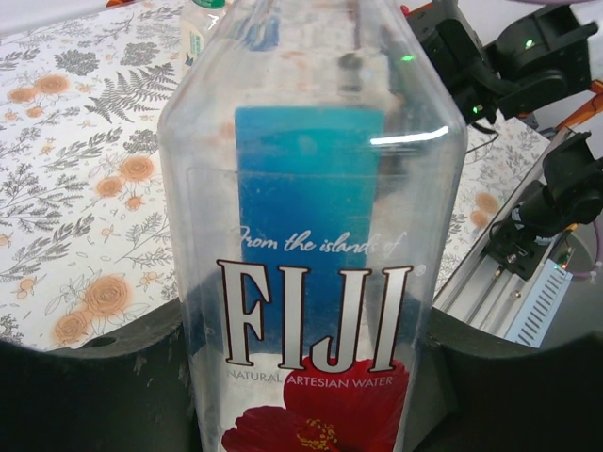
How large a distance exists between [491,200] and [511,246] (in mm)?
88

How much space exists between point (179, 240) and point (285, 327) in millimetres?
24

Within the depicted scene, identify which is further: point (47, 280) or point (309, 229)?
point (47, 280)

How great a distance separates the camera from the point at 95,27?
0.600 meters

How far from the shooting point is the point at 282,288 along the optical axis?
0.062 meters

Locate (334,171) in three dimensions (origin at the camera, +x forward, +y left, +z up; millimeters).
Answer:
(56, -5, 8)

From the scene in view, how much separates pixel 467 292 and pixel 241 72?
19.13 inches

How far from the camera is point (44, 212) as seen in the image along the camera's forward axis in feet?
1.358

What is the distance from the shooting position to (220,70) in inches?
2.45

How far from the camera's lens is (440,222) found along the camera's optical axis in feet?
0.211

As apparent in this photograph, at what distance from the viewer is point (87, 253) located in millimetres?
399

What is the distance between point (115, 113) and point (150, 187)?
0.141m

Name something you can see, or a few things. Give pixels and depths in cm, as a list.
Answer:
- Fiji bottle (312,235): 5.8 cm

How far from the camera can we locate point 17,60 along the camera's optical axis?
20.76 inches

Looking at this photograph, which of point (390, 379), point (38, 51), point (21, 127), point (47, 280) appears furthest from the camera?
point (38, 51)

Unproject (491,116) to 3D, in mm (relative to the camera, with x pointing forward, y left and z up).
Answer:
(369, -195, 112)

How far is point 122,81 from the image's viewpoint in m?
0.547
